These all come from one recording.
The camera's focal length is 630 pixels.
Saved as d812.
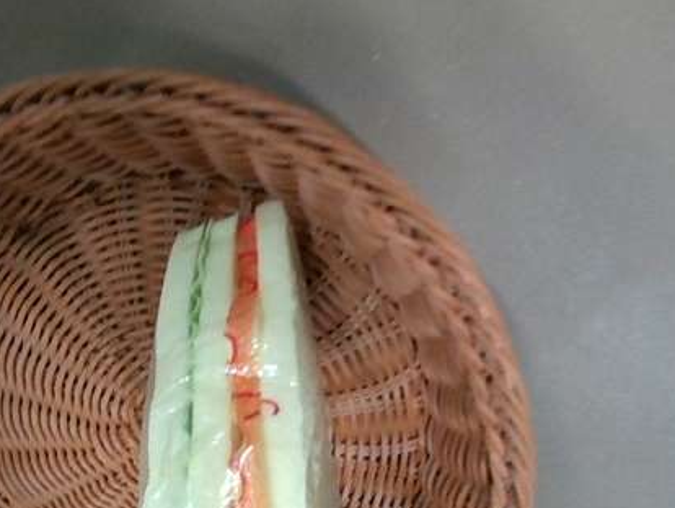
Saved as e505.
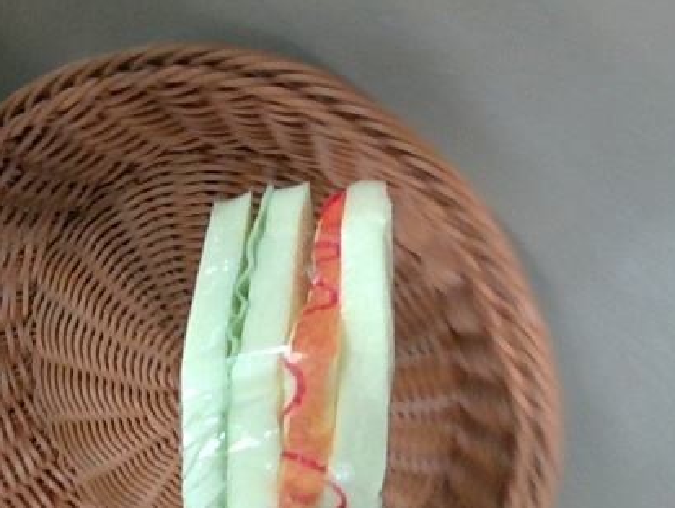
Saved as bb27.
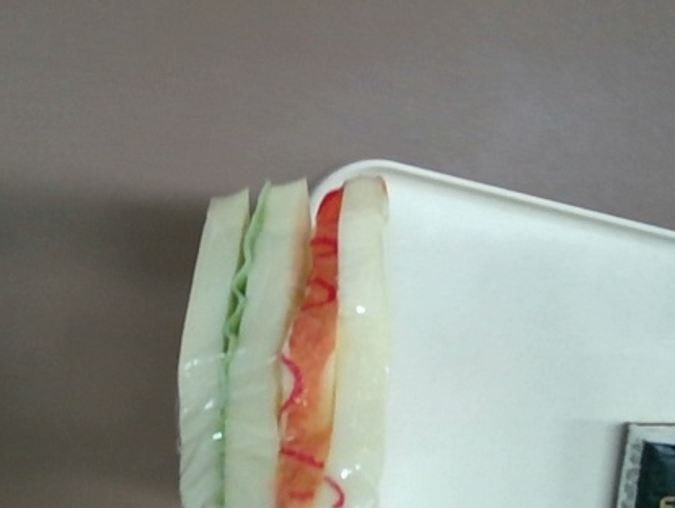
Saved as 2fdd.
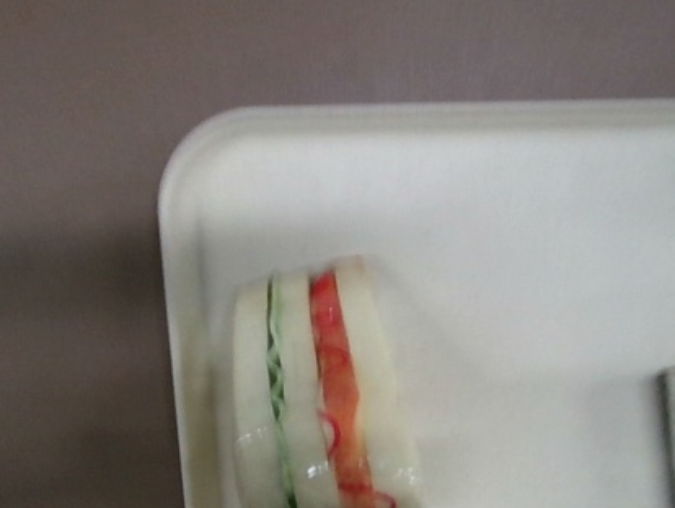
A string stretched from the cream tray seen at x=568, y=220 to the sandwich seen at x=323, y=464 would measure 0.134 m.
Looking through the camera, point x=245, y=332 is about 0.204 m away.
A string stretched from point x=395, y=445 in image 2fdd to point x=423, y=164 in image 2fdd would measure 0.106 m.
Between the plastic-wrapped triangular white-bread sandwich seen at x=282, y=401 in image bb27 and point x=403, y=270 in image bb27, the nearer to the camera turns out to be the plastic-wrapped triangular white-bread sandwich seen at x=282, y=401 in image bb27.
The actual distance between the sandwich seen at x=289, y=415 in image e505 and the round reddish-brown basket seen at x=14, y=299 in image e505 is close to 0.230 m.
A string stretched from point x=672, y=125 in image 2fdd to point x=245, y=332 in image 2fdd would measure 0.173 m.
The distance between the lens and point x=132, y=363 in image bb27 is 0.311 m.
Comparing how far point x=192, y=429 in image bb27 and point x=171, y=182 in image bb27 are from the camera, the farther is point x=171, y=182 in image bb27.
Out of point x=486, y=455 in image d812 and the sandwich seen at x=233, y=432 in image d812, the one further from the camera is point x=486, y=455 in image d812.
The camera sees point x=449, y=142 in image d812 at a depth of 0.263 m.
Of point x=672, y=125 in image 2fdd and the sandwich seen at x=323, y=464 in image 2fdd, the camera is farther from point x=672, y=125 in image 2fdd.
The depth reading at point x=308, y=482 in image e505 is 0.120 m.
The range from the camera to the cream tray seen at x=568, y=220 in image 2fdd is 0.236 m.
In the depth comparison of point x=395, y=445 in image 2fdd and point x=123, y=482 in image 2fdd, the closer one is point x=395, y=445 in image 2fdd.
